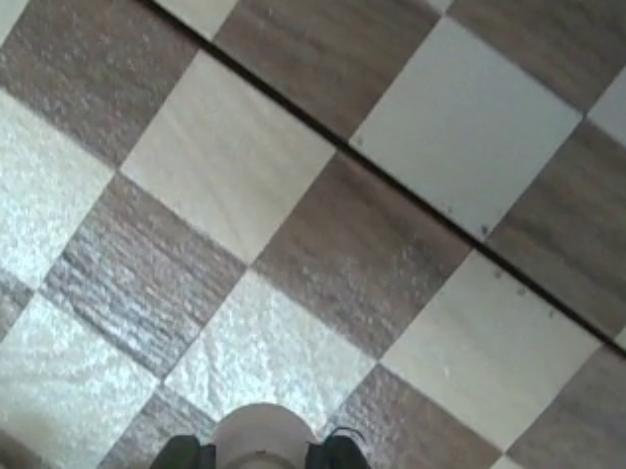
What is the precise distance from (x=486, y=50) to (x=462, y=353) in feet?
0.18

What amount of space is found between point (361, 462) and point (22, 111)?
96 mm

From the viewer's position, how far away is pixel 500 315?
0.15 metres

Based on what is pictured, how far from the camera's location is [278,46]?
0.14m

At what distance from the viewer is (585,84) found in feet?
0.45

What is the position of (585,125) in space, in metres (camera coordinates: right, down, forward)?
(0.048, -0.019, 0.139)

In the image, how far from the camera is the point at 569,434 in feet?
0.50

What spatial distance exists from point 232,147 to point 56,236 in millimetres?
39

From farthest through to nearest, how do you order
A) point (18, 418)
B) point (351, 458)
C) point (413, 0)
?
point (18, 418) > point (413, 0) > point (351, 458)

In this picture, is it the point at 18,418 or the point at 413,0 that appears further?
the point at 18,418

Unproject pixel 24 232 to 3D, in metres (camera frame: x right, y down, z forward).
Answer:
(-0.056, 0.000, 0.146)

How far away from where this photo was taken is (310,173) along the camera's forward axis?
5.59 inches

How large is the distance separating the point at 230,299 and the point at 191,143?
3.1cm

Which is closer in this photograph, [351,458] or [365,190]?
[351,458]

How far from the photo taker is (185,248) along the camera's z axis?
0.480ft

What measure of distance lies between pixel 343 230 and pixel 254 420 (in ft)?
0.17

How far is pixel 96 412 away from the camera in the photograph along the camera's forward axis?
155mm

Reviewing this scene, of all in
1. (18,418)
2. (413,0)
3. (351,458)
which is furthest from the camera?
(18,418)

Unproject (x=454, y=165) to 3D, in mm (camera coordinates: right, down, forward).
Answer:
(25, -13, 141)

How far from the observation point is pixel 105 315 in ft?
0.49

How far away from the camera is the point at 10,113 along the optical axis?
141 millimetres

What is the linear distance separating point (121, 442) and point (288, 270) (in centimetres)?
5.0
